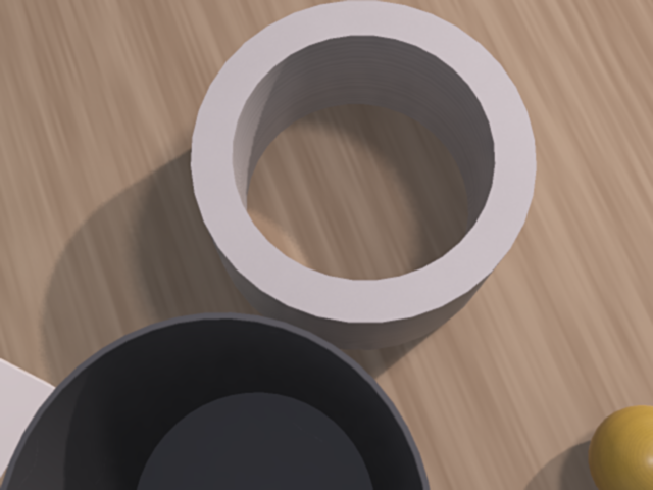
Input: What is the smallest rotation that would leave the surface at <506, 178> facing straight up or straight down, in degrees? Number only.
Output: 0
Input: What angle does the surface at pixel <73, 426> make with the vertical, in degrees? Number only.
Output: 1
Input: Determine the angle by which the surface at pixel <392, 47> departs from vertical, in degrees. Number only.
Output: 0
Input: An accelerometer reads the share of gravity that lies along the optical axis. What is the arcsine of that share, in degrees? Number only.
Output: 74
